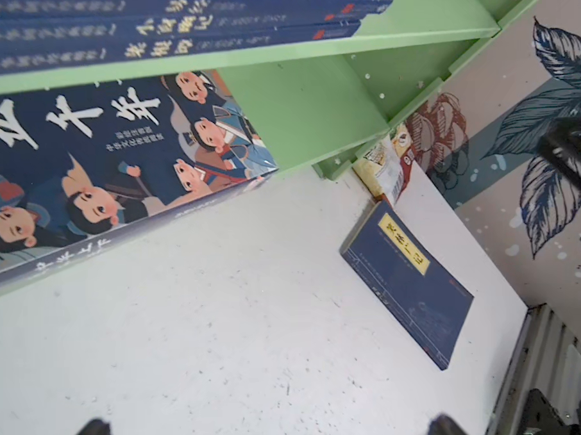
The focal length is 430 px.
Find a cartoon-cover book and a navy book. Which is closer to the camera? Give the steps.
Cartoon-cover book: at (15, 180), depth: about 21.7 cm
Navy book: at (426, 298), depth: about 58.3 cm
Depths: 21.7 < 58.3
Closer: cartoon-cover book
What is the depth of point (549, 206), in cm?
73.1
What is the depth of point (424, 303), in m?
0.57
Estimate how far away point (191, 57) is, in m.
0.15
